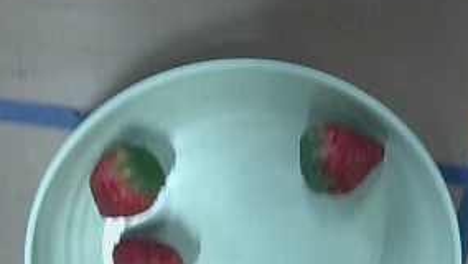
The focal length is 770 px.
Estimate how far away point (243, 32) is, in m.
0.335
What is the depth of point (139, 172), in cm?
32.7
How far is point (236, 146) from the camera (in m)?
0.347
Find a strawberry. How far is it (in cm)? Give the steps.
Location: (338, 157)
Edges: (300, 159), (381, 159)
Apparent span = 381 - 300 = 81 px
Real span: about 3.5 cm
Depth = focal length * real span / apparent span = 770 * 3.5 / 81 = 33.3 cm
